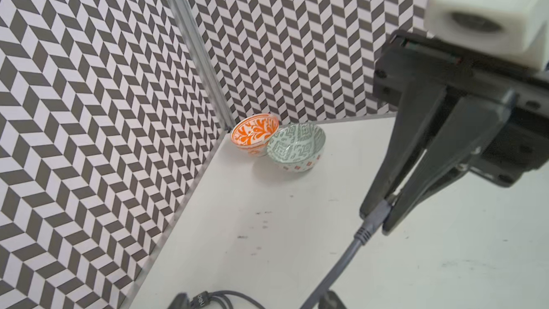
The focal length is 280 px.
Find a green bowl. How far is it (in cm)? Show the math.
Location: (296, 146)
Endpoints: (267, 147), (323, 147)
Size in the image = 323 - 267 = 56 px
True size: about 10.9 cm
Depth = focal length * true size / size in the image = 280 * 10.9 / 56 = 54.5 cm
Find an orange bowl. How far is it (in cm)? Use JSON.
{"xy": [254, 130], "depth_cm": 65.1}
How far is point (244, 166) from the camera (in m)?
0.617
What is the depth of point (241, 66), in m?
0.705
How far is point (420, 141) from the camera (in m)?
0.148
